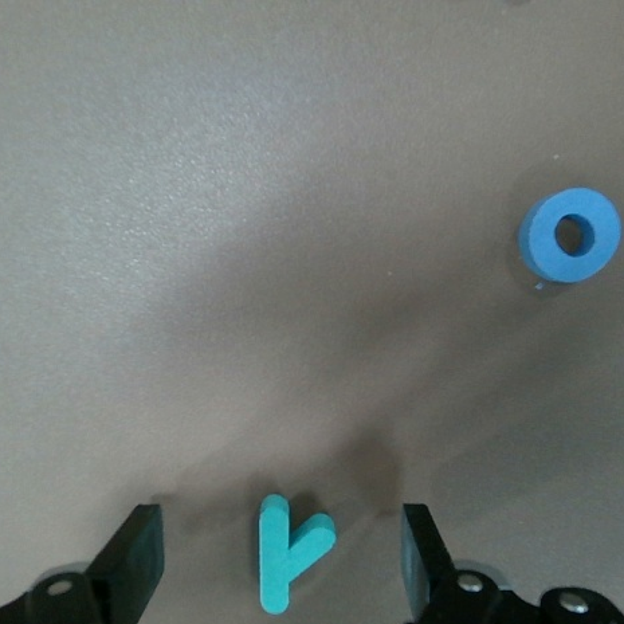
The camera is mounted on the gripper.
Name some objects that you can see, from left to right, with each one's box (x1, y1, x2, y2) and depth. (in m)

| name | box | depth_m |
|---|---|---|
| turquoise letter-shaped piece | [259, 494, 337, 615] | 0.152 |
| blue ring | [519, 188, 621, 283] | 0.139 |

